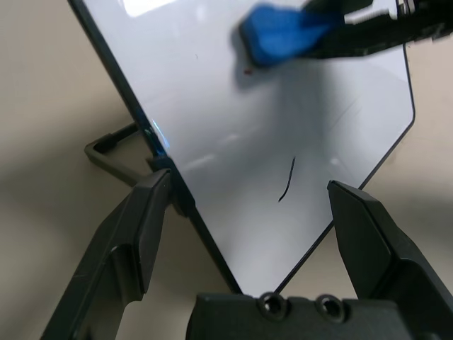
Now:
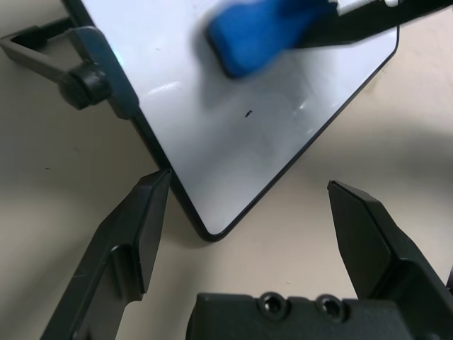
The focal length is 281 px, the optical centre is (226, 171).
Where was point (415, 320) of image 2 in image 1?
on the gripper
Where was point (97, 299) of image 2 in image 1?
on the gripper
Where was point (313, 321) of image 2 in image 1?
on the gripper
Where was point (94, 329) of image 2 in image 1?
on the gripper
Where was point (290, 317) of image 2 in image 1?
on the gripper
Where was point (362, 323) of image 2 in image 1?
on the gripper
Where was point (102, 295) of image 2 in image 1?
on the gripper
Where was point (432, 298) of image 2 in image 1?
on the gripper
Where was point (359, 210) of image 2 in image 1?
on the gripper
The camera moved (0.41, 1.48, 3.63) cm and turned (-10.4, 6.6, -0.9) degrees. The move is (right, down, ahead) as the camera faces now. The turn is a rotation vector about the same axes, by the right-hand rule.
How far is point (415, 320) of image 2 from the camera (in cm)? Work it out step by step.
In image 1: it moves with the camera, so can't triangulate
Depth by eye ≈ 7.3 cm
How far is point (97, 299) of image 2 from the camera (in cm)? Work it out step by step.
In image 1: it moves with the camera, so can't triangulate
Depth by eye ≈ 6.5 cm
